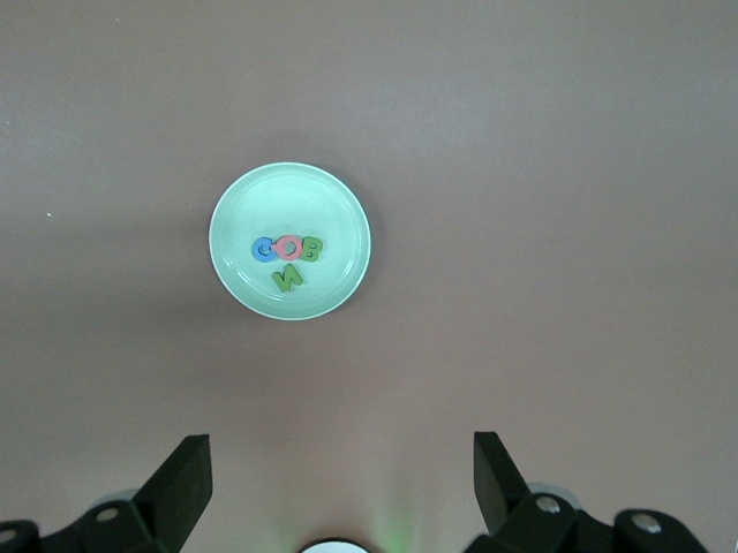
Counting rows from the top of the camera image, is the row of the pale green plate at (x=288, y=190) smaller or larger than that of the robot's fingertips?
smaller
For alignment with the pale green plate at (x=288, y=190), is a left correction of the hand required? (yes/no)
yes
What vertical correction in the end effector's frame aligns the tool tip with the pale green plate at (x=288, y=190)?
12 centimetres up
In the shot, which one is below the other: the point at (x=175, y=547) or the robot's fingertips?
the point at (x=175, y=547)
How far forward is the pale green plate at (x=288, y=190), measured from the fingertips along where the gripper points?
41 centimetres
